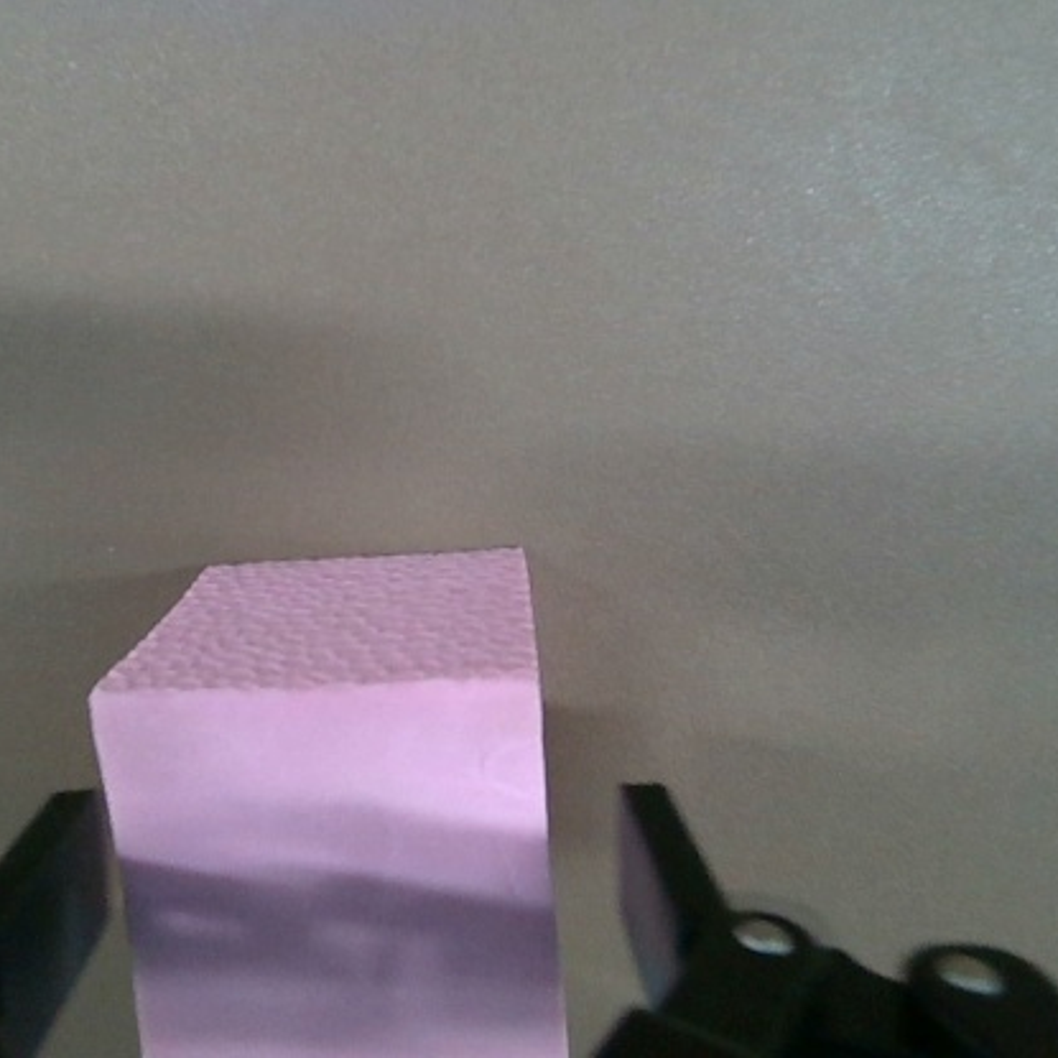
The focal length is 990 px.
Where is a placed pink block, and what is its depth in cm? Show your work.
Position in the image: (317, 740)
Edge pixels: (114, 832), (543, 800)
Span in pixels = √((543 − 114)² + (832 − 800)²) = 430 px
Physical span ≈ 5.5 cm
Depth = focal length × physical span ÷ span in pixels = 990 × 5.5 ÷ 430 = 12.7 cm
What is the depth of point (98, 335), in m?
0.180
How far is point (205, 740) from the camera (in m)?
0.122
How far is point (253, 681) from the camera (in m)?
0.123
